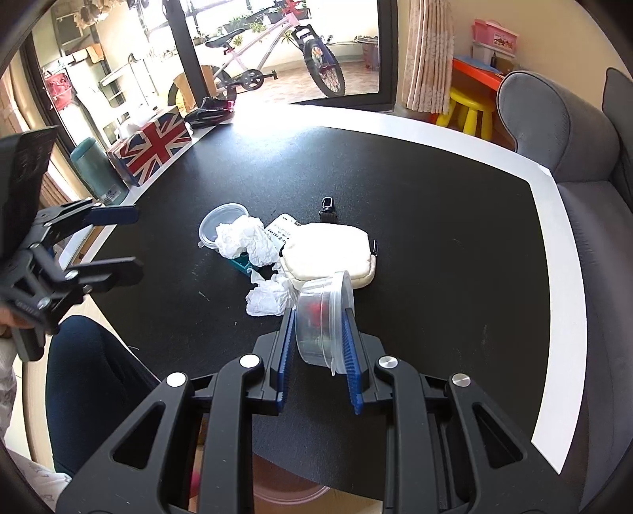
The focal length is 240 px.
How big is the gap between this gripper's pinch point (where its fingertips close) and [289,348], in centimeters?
4.2

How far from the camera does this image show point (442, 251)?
0.746ft

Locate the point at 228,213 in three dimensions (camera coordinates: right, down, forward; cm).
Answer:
(-10.0, -4.9, 26.4)

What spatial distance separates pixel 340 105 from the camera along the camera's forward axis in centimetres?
125.7

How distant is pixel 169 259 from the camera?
26.6cm

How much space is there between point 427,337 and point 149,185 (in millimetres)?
507

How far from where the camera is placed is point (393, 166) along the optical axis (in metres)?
0.310

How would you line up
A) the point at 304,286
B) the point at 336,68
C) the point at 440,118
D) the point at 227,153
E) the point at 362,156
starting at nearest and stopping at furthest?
1. the point at 304,286
2. the point at 362,156
3. the point at 227,153
4. the point at 440,118
5. the point at 336,68

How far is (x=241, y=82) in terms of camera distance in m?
1.211

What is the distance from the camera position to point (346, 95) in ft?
4.004

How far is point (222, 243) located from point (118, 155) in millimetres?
350

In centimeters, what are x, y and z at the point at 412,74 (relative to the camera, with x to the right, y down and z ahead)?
(49.4, -93.2, 91.5)

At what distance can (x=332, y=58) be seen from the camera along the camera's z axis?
1.259m

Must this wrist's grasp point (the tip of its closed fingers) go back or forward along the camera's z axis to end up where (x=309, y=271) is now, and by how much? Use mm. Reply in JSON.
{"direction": "forward", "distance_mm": 69}

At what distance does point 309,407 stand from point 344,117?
1.500ft

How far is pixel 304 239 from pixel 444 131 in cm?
35.1

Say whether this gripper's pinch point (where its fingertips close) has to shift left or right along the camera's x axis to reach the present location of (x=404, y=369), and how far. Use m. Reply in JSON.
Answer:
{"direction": "right", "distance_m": 0.029}

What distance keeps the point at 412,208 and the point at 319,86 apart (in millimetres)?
1378

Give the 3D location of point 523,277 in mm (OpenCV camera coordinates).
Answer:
(228, 23, 195)

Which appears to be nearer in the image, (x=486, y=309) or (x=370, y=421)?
(x=370, y=421)

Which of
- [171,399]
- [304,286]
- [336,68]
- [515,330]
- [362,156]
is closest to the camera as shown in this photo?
[171,399]

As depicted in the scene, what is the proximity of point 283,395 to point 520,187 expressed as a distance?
412mm

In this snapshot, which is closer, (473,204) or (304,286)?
(304,286)

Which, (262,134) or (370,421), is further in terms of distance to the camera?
(262,134)

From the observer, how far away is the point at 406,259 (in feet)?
0.749

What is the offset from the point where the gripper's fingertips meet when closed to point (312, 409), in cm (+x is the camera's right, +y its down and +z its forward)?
(-0.4, 8.3, 3.5)

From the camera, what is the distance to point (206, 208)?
0.308m
